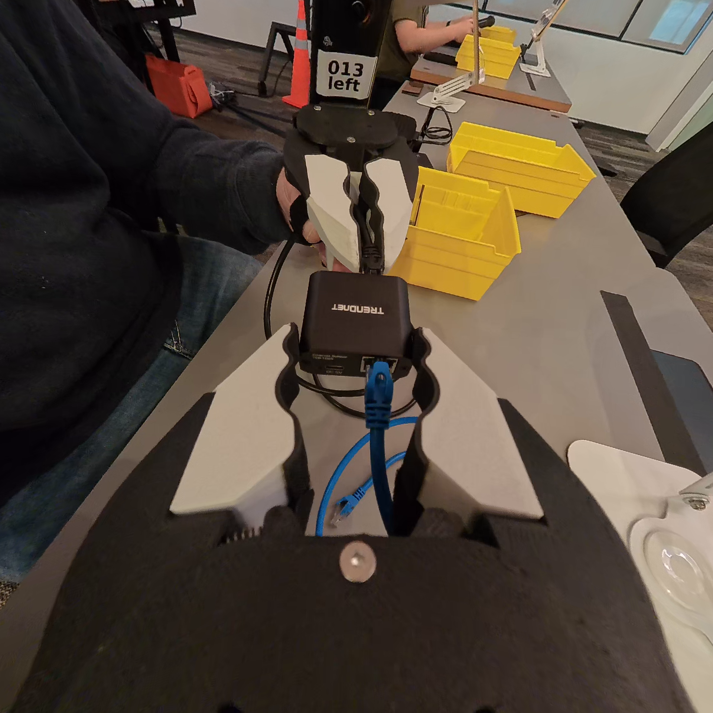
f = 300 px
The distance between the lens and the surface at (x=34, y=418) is 10.2 in.
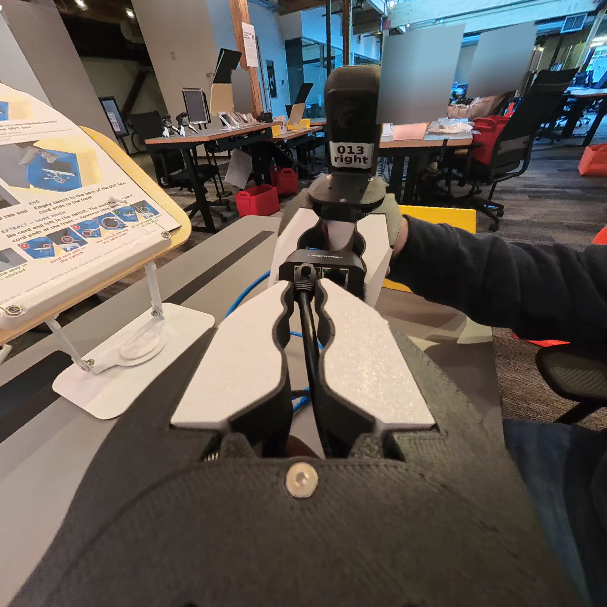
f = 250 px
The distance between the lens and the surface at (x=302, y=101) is 126.6 in.
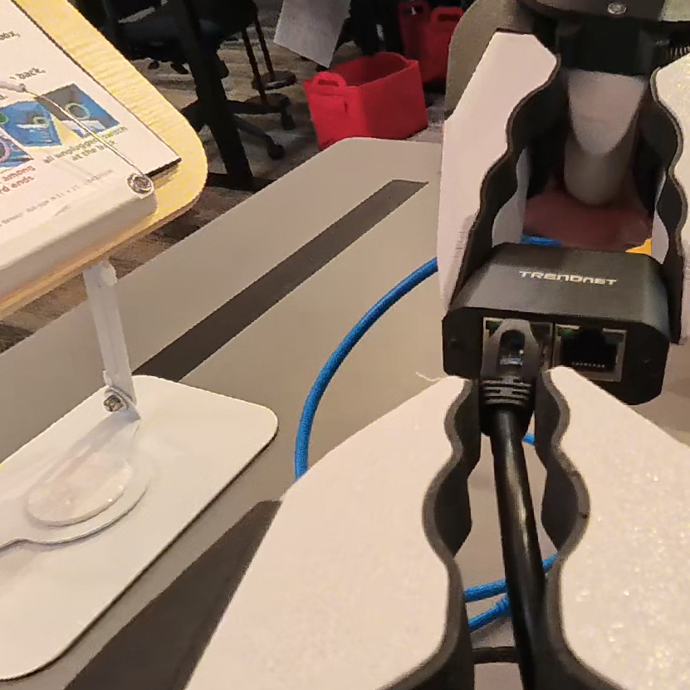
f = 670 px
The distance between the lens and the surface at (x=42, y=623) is 15.8 in.
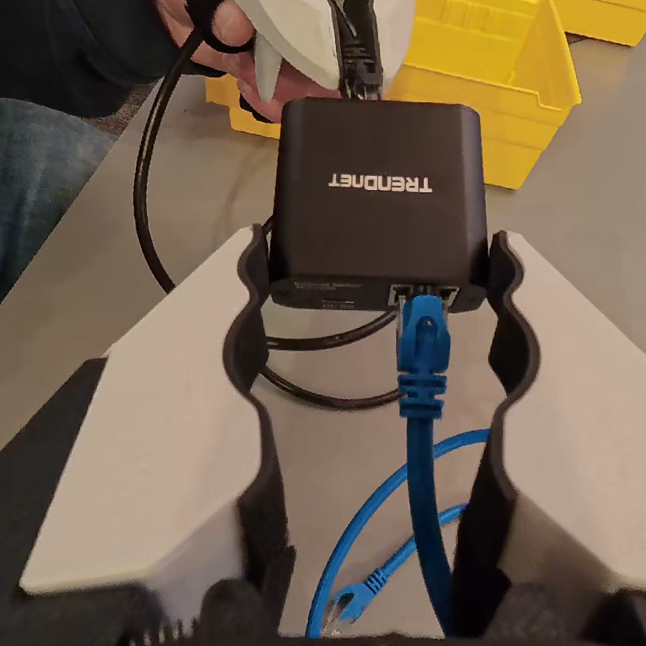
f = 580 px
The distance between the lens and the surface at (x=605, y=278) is 18.0 in.
